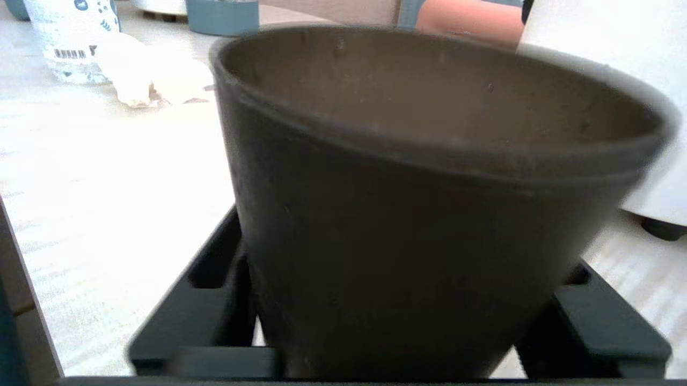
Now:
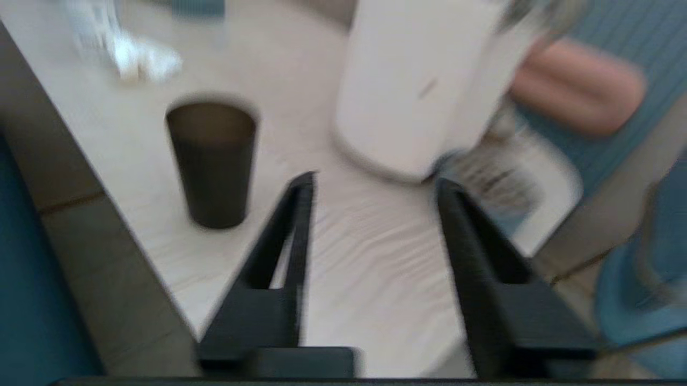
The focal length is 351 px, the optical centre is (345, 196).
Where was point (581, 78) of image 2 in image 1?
out of view
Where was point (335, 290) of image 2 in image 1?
out of view
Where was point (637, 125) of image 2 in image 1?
out of view
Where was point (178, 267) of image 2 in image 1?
out of view
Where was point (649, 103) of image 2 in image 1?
out of view
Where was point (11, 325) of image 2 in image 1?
out of view
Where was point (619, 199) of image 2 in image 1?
out of view
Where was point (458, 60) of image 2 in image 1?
out of view
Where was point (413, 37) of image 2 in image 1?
out of view
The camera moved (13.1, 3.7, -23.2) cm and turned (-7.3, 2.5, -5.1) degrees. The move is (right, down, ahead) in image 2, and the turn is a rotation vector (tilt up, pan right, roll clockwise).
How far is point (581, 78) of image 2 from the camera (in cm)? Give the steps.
Same point in image 1: out of view, so can't triangulate
Depth by eye ≈ 107.6 cm
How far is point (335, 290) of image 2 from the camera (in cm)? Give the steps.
Same point in image 1: out of view, so can't triangulate
Depth by eye ≈ 33.9 cm
